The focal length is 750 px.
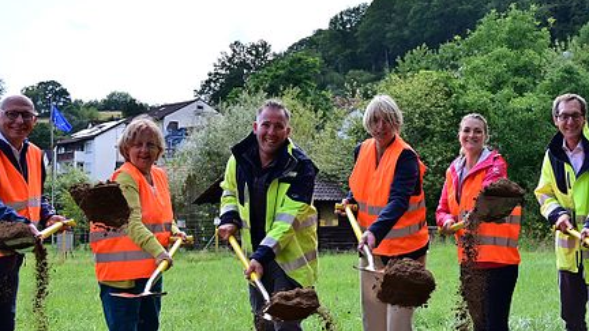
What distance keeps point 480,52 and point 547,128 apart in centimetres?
1132

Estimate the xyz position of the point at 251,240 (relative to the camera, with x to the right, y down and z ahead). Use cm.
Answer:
(-24, 43, 433)

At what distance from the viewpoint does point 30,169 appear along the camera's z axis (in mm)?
4654

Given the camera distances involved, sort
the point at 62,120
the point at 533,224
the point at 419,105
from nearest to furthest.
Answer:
the point at 533,224 → the point at 419,105 → the point at 62,120

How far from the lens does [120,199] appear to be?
4229 mm

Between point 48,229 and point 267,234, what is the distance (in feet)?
3.75

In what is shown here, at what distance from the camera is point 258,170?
4.31m

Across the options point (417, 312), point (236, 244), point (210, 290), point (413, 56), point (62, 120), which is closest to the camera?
point (236, 244)

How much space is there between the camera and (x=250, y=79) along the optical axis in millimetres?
57742

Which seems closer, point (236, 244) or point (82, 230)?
point (236, 244)

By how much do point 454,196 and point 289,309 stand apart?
67.3 inches

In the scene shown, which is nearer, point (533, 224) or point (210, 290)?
point (210, 290)

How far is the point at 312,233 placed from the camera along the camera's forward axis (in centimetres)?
434

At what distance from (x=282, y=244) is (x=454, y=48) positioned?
41.2m

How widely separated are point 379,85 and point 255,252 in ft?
85.7

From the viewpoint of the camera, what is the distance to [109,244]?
14.1 feet

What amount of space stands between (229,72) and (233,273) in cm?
6621

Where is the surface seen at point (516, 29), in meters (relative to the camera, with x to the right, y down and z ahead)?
(9.84, -6.08, 32.74)

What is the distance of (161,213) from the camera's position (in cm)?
454

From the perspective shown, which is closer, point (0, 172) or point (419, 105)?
point (0, 172)

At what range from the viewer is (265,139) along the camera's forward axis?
4.24m

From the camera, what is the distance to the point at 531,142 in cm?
2383

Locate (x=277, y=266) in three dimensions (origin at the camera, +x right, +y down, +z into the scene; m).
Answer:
(-0.09, 0.56, 4.21)
